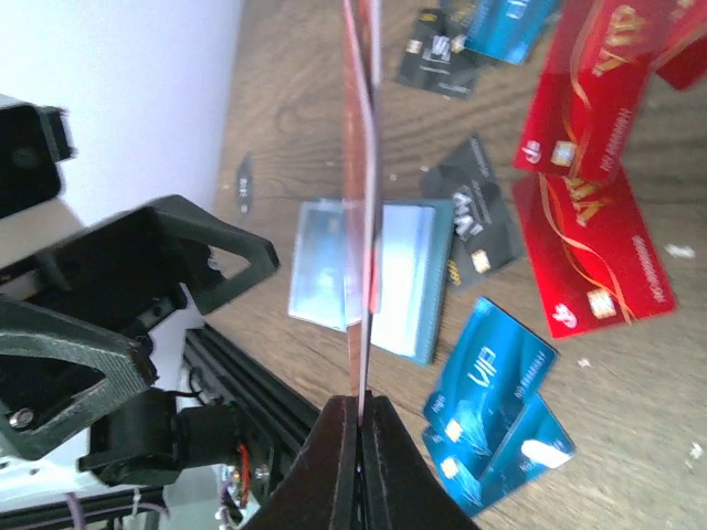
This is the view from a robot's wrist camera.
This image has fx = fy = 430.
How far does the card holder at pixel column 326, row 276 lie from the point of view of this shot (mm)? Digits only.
340
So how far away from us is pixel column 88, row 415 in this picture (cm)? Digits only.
15.7
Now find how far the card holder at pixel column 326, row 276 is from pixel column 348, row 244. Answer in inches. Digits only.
1.6
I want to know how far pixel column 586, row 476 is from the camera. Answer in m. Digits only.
0.186
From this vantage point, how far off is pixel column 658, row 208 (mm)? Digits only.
174
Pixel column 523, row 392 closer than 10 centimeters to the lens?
No.
